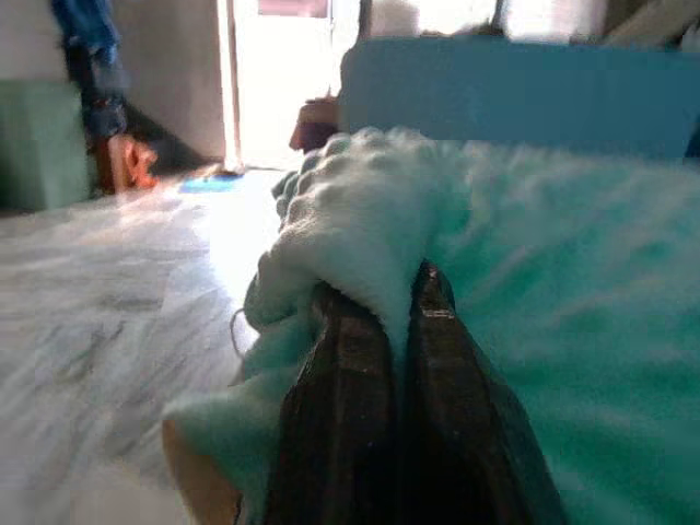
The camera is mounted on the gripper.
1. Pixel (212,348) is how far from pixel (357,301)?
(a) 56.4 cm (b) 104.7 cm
b
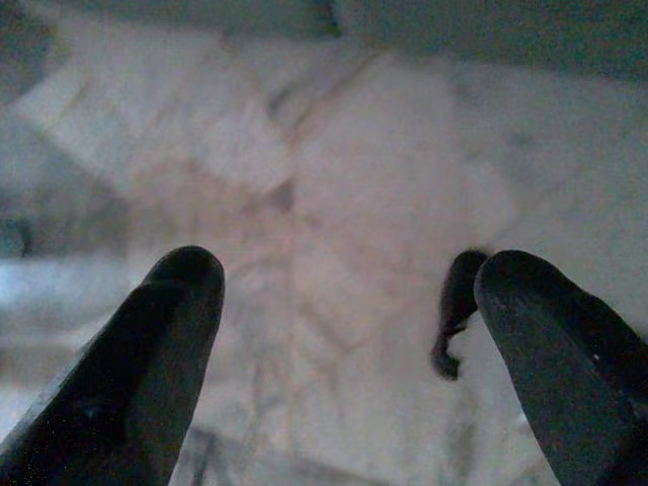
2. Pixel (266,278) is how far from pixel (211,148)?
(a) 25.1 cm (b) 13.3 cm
a
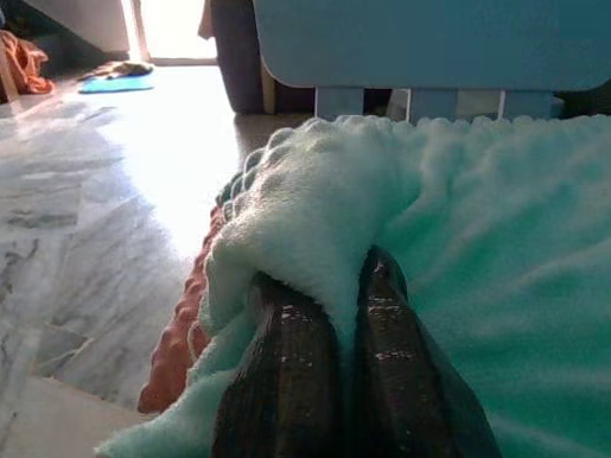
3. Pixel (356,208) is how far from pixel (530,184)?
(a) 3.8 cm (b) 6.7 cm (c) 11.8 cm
b
